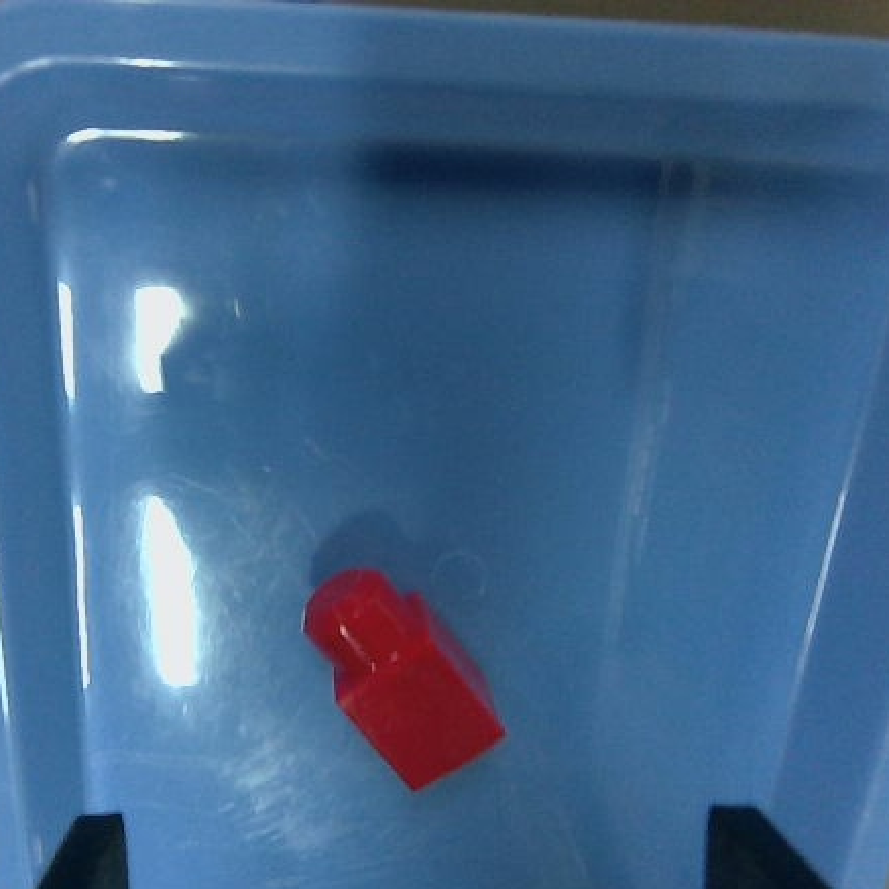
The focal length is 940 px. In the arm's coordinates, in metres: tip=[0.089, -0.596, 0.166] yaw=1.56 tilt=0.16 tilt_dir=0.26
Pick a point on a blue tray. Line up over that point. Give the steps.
Blue tray: pixel (568, 324)
Where the gripper would land: (373, 631)
Gap right in the picture ≈ 0.055 m
Gap up in the picture ≈ 0.074 m
Picture right, in the arm's axes = (cos(yaw), sin(yaw)) = (cos(1.56), sin(1.56)) = (0.011, 1.000)
Picture up, in the arm's axes = (-sin(yaw), cos(yaw)) = (-1.000, 0.011)
Move = gap right × picture right + gap up × picture up = 0.055 × (0.011, 1.000) + 0.074 × (-1.000, 0.011) = (-0.073, 0.056) m
Goal = tip + move = (0.089, -0.596) + (-0.073, 0.056) = (0.016, -0.540) m
Distance to move = √((-0.073)² + 0.056²) = 0.092 m
Lined up to begin with (within 0.02 m)? 0.092 ≥ 0.02, so no
